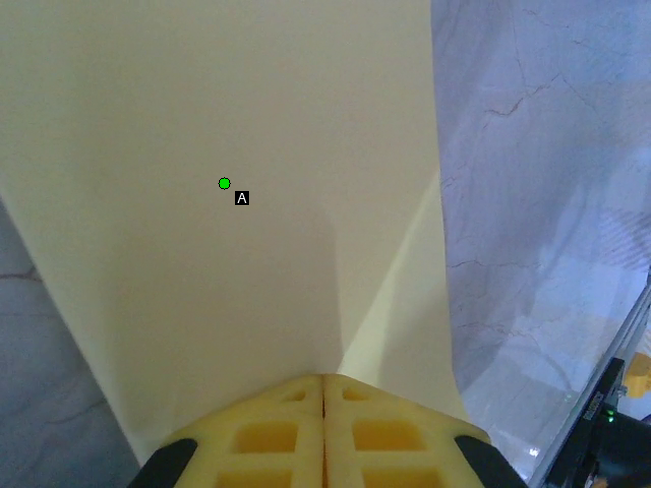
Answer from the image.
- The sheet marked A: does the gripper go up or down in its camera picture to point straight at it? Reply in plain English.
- Head up to aim at the sheet marked A.
